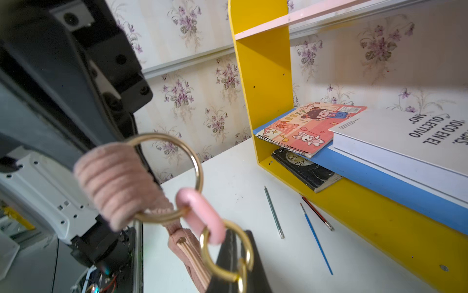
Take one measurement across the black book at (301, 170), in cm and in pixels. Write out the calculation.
Physical size ~ 20.9 cm
Edge pixels: (271, 156), (330, 185)
Apparent size = sqrt((330 - 271)**2 + (185 - 156)**2) = 66 px
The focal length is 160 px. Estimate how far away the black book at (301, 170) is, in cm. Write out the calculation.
Distance = focal length * physical size / apparent size = 160 * 20.9 / 66 = 50.7 cm
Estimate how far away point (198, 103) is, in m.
0.713
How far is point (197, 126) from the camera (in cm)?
74.7
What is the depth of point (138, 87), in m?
0.122
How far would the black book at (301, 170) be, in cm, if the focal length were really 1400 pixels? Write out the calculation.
Distance = focal length * physical size / apparent size = 1400 * 20.9 / 66 = 443.3 cm
